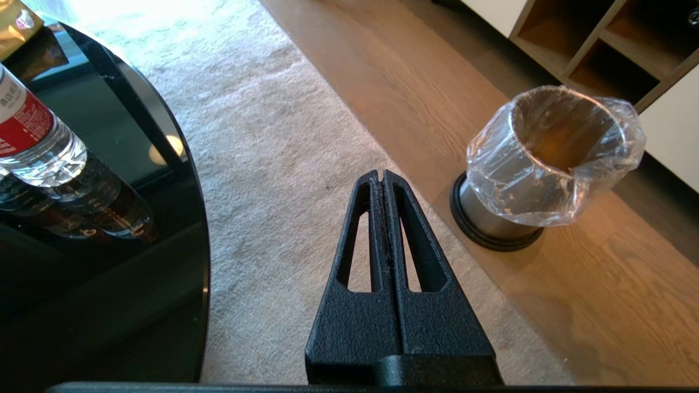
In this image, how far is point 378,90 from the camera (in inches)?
41.11

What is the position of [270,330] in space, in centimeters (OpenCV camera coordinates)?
(-16.1, 25.1, 72.8)

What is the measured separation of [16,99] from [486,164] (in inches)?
23.67

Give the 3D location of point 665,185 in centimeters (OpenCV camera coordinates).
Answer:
(81.7, -5.5, 92.6)

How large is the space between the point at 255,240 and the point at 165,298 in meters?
0.515

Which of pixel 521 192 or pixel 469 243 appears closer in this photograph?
pixel 521 192

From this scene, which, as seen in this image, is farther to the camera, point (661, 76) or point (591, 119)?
point (661, 76)

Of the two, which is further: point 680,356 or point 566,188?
point 680,356

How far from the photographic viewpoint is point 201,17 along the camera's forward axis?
1145 mm

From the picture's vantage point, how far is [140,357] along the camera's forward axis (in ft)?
0.900

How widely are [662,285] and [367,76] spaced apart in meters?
0.901

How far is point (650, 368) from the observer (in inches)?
28.76

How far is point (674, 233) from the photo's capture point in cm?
86.5

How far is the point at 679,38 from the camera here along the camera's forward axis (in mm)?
766

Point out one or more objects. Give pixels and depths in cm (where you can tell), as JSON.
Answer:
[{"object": "water bottle", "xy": [32, 131]}, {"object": "trash bin", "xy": [551, 159]}, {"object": "round glossy black table", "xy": [108, 273], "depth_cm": 30.6}]

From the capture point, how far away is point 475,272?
0.801 metres

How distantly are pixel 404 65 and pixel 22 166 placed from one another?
0.991m

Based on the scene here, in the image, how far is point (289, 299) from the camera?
0.755m
